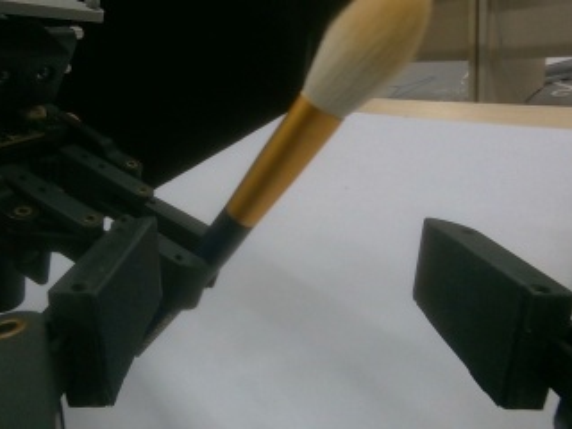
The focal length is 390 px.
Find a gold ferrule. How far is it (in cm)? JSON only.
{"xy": [302, 133], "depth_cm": 11.0}
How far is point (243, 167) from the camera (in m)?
0.492
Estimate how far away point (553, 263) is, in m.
0.241
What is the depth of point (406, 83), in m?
2.384
